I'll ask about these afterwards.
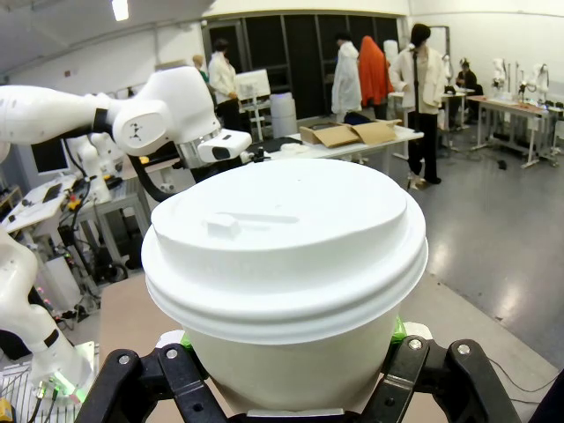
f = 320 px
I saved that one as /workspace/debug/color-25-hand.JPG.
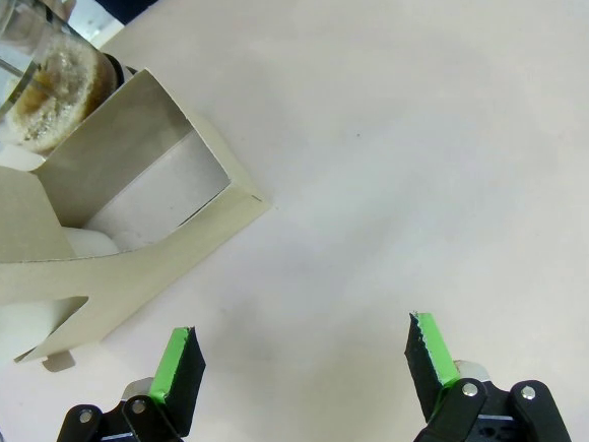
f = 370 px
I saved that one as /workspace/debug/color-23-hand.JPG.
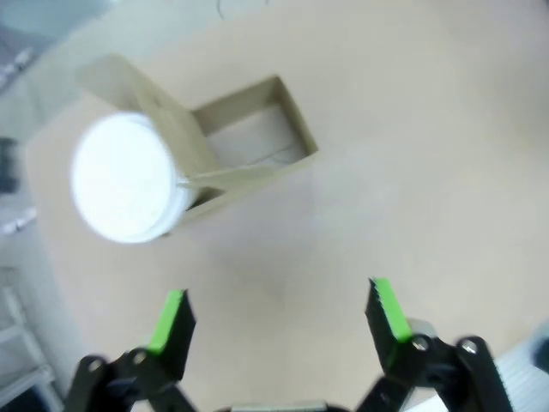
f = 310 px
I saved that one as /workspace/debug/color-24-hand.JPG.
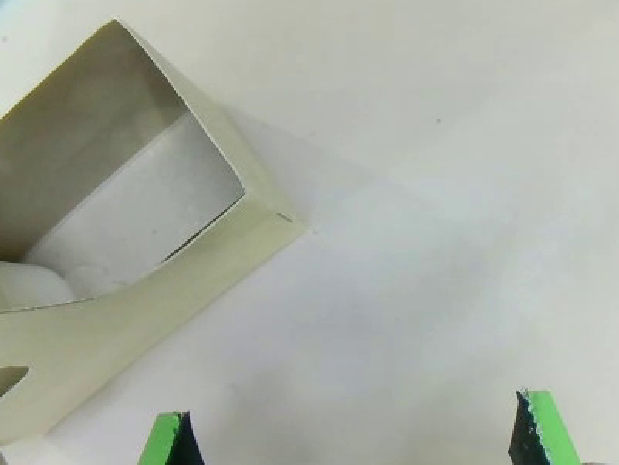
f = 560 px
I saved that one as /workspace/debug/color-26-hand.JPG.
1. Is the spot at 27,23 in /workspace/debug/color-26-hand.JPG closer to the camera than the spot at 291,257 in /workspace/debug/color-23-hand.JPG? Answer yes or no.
no
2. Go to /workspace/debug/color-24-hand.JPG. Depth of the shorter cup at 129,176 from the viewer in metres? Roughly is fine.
approx. 0.2 m
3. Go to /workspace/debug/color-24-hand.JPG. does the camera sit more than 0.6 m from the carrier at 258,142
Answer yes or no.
no
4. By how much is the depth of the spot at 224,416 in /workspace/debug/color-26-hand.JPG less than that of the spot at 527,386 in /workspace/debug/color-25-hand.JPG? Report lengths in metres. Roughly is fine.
0.8 m
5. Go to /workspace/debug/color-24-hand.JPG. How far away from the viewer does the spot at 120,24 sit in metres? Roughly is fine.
approx. 1.3 m
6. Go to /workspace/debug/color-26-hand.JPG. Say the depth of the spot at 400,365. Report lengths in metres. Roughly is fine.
approx. 0.2 m
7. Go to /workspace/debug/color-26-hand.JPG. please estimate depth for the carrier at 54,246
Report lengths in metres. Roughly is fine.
approx. 0.3 m
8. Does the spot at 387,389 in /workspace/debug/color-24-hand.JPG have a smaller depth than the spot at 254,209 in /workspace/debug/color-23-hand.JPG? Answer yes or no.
yes
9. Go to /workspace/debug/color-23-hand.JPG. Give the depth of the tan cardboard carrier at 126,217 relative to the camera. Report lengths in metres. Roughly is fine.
approx. 0.3 m
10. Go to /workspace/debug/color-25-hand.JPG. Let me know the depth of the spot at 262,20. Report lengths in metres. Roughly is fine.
approx. 5.7 m
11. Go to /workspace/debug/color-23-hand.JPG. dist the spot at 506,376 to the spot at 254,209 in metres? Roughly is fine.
approx. 0.2 m
